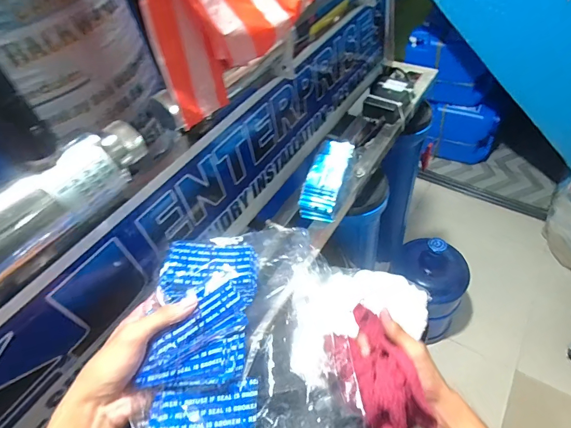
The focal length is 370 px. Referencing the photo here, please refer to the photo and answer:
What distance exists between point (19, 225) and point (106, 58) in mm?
200

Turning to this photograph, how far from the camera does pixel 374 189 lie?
2.031 ft

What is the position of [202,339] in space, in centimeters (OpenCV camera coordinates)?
(-7.2, 11.0, 33.0)

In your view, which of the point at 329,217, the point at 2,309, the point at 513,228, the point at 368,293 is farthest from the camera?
the point at 513,228

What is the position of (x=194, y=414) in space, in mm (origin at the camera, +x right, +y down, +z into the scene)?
(-74, 167, 311)

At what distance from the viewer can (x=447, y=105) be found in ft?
5.720

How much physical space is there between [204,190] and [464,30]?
4.479 ft

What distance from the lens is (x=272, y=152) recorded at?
21.50 inches

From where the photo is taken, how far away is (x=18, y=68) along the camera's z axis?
1.113 feet

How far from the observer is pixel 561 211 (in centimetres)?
129.1

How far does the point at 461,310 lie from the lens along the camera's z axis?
139.6cm

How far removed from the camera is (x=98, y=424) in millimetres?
314

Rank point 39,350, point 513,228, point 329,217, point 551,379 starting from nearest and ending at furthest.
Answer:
point 39,350 → point 329,217 → point 551,379 → point 513,228

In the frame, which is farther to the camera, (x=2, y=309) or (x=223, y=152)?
(x=223, y=152)

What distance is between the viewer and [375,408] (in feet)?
1.186

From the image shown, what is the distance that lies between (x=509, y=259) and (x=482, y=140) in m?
0.623

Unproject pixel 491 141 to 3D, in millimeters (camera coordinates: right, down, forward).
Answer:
(1055, -373, 1779)

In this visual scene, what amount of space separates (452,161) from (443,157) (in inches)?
2.18

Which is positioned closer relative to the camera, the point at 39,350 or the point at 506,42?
the point at 39,350

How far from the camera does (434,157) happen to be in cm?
198.9

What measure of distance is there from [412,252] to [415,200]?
2.669 ft

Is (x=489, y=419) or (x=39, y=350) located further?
(x=489, y=419)

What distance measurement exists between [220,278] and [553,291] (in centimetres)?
160.6
